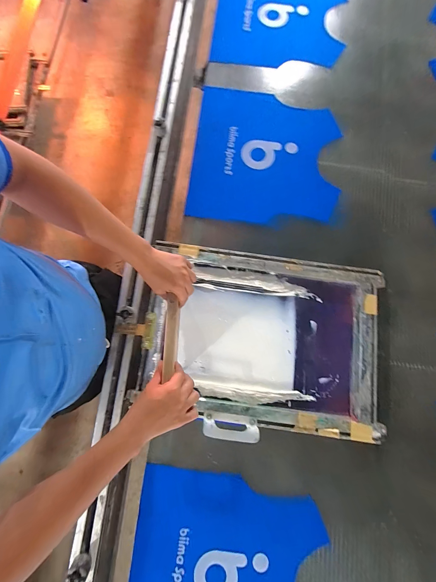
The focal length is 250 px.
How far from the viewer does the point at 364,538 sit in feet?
1.889

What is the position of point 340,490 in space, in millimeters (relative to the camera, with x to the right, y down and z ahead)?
(274, 452, 601)

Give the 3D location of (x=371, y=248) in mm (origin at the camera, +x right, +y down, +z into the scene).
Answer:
(415, -119, 700)

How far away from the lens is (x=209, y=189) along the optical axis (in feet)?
2.301

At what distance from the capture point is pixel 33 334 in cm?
27.1

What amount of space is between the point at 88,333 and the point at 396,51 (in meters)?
1.205

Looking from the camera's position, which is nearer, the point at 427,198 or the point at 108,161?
the point at 427,198

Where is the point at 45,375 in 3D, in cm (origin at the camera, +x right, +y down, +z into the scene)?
(-21.1, 10.1, 29.5)

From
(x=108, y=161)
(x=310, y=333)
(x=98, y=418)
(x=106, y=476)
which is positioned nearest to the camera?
(x=106, y=476)

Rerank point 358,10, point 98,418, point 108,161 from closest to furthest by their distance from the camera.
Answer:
point 98,418 → point 358,10 → point 108,161

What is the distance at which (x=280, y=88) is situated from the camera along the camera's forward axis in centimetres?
74.7

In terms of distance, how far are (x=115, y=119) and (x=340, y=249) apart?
5.770 feet

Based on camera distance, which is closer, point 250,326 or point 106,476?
point 106,476

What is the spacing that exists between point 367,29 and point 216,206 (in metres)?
0.802

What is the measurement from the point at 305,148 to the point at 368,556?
0.988 meters

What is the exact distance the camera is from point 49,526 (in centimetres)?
32.7

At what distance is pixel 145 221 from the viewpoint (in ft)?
2.043

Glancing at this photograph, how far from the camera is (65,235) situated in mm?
1321

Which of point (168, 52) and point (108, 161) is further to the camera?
point (108, 161)

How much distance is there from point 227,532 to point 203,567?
7.7 centimetres

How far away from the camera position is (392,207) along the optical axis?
715 millimetres

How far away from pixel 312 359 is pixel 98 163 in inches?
63.57

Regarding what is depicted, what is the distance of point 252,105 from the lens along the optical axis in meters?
0.723
